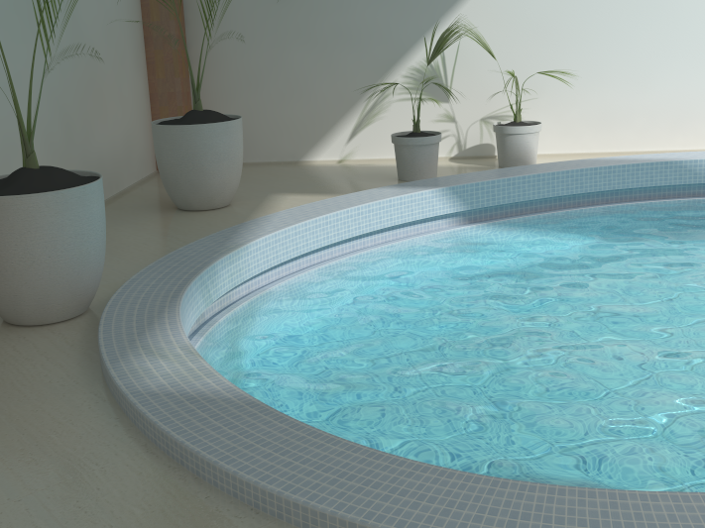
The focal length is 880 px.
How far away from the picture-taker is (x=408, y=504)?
234cm

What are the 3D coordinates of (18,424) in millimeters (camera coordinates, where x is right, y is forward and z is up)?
(-1168, 3085, -560)

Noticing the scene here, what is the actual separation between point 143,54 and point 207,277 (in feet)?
12.4

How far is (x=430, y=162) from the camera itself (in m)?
7.07

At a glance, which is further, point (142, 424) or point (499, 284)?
point (499, 284)

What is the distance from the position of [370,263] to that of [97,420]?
9.66 feet

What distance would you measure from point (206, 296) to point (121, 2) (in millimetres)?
3645

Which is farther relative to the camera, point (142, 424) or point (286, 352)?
point (286, 352)

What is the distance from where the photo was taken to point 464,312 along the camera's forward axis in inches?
188

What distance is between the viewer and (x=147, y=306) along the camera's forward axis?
13.2 feet

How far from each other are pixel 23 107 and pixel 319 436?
368cm

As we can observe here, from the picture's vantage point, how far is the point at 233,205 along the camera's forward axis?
21.4 ft

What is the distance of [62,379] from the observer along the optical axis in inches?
136

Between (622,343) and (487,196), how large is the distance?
255 centimetres

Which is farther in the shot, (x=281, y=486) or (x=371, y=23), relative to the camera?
(x=371, y=23)

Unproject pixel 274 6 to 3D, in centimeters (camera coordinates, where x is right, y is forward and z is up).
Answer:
(-71, 785, 233)

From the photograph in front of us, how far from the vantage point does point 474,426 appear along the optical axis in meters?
3.49

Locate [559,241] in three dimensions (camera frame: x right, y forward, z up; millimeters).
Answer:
(1439, 6124, 160)

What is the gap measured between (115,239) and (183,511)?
11.2ft

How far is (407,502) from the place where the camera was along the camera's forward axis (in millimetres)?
2351

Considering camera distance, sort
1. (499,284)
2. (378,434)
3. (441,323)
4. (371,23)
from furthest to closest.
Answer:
1. (371,23)
2. (499,284)
3. (441,323)
4. (378,434)

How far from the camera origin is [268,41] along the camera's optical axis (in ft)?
26.0

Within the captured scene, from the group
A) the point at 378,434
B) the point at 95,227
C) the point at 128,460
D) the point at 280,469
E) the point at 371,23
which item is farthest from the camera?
the point at 371,23
